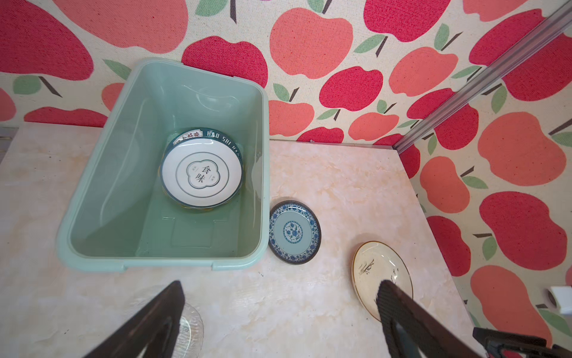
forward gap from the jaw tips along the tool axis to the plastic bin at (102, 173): 8 inches.
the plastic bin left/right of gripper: Left.
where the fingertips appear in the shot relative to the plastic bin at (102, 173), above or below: Below.
